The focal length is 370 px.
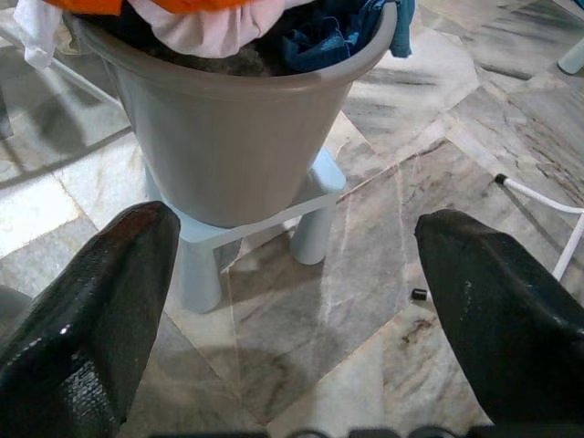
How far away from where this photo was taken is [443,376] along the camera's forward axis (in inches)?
32.08

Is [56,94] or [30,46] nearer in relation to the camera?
[30,46]

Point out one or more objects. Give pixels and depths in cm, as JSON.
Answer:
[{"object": "grey laundry bucket", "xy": [236, 136], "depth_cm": 36.7}, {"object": "pale blue plastic stool", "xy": [273, 219], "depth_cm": 63.3}]

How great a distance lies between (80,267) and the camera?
6.7cm

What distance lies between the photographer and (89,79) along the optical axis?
1073 mm

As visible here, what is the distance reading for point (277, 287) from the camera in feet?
2.807

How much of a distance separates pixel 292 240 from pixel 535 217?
0.735 m

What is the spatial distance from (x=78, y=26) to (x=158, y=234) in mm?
282

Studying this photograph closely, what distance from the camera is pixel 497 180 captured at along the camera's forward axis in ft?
3.683

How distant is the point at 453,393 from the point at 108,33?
0.882m

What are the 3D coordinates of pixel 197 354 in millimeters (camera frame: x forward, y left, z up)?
(765, 183, -283)

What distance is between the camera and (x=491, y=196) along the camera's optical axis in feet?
3.565

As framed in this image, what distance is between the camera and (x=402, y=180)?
41.83 inches

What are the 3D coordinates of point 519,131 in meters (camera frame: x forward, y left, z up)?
(1.245, -0.778, 0.280)

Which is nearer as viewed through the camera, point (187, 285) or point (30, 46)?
point (30, 46)

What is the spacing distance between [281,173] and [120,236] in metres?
0.408

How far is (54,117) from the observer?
3.269 ft

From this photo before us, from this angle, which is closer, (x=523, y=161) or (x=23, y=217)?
(x=23, y=217)
